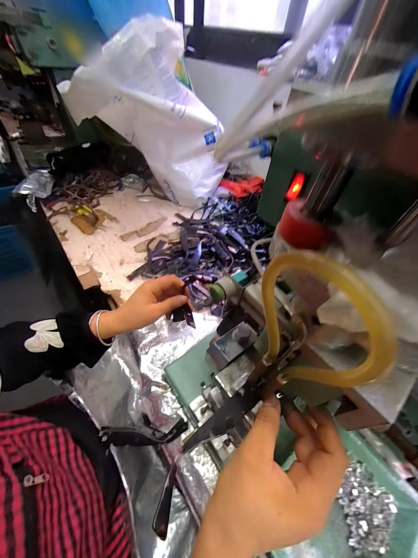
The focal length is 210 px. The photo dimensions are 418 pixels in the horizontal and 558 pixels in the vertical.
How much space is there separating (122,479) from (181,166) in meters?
0.848

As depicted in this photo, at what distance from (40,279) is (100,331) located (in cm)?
165.7

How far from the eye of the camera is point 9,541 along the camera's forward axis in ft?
0.556

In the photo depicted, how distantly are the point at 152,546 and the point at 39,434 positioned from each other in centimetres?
26.9

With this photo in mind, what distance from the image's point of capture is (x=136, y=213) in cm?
79.7

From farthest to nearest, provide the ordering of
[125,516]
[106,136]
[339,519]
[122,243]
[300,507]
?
[106,136], [122,243], [125,516], [339,519], [300,507]

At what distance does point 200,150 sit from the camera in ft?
2.393

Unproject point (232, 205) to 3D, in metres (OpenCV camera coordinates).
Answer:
(0.096, -0.306, 0.860)

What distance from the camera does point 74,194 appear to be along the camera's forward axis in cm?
75.4

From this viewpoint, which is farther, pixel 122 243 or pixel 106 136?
pixel 106 136

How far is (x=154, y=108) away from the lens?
59.5 cm

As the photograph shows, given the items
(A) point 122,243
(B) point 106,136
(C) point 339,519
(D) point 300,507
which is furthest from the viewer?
(B) point 106,136

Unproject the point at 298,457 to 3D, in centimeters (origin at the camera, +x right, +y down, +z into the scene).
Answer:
(7.9, 15.8, 18.2)

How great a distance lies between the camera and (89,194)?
793 mm

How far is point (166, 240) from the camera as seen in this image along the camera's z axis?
2.291 feet

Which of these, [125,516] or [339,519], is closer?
[339,519]

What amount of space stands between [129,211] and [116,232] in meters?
0.145

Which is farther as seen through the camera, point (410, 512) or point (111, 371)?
point (111, 371)

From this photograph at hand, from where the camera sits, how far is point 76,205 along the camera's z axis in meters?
0.729

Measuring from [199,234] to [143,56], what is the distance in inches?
18.19

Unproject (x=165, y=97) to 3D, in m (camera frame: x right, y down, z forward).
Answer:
(-0.135, -0.556, 0.632)

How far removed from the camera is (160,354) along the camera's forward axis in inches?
17.07

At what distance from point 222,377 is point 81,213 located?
29.71 inches
